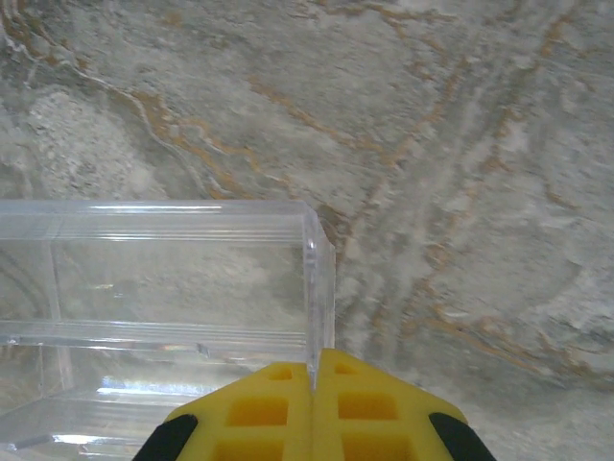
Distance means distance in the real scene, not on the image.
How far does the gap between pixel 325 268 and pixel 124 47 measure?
0.138 meters

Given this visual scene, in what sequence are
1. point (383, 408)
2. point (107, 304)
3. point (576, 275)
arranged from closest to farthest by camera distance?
point (383, 408), point (576, 275), point (107, 304)

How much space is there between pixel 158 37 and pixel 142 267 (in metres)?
0.107

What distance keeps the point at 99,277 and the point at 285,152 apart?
4.29 inches

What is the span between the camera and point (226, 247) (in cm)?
17.4

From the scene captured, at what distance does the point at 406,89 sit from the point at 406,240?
6.5cm

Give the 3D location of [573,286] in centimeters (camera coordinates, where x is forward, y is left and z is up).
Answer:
(16.1, -11.5, -2.4)

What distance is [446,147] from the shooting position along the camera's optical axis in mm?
161

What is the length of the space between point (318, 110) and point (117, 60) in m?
0.097

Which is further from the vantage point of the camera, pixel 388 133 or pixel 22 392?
pixel 22 392

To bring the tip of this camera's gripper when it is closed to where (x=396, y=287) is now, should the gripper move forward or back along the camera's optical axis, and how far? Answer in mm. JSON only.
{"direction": "forward", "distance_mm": 77}

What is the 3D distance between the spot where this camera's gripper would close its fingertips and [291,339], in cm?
8.4

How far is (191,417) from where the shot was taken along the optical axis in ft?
0.208

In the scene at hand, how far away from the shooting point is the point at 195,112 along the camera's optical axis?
0.172 meters

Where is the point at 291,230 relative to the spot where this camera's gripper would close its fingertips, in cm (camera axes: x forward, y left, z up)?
(7.7, 0.9, 3.5)

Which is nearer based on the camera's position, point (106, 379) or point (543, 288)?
point (543, 288)

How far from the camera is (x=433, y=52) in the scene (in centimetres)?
15.8

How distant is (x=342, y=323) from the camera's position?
0.175m

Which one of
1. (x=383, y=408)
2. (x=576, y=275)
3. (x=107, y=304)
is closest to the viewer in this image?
(x=383, y=408)

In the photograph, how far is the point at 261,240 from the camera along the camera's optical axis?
17.2cm

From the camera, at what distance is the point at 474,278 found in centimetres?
16.6

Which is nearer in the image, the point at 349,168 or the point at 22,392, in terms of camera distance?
the point at 349,168

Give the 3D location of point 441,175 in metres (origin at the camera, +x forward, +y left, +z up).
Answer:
(0.163, -0.058, 0.024)

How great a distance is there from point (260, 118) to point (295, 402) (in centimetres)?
13.1

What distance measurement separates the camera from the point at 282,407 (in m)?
0.071

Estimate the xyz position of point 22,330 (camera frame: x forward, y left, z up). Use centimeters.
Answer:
(18.6, 14.4, -5.0)

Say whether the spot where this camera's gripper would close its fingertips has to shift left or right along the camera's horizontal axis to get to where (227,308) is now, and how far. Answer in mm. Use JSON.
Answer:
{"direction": "left", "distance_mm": 39}
